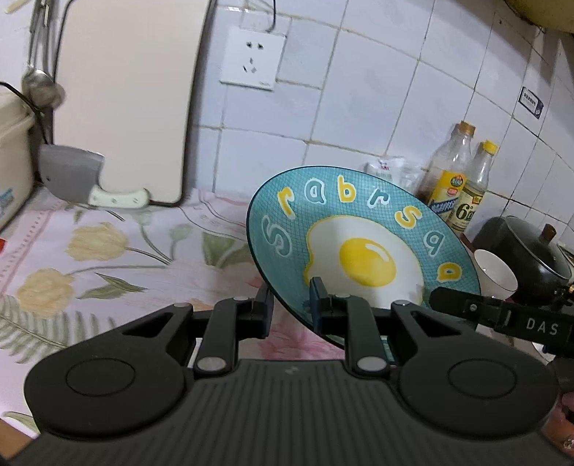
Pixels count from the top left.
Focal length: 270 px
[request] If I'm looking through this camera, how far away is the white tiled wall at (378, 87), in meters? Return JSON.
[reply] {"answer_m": 0.401}
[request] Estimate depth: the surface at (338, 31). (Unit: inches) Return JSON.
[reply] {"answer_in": 13.3}
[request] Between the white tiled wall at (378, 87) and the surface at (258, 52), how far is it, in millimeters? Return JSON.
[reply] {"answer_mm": 208}
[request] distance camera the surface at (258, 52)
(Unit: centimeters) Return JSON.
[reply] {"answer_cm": 34.7}
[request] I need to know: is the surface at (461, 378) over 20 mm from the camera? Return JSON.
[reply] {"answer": true}
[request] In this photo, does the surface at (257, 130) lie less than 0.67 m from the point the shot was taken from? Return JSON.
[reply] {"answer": true}
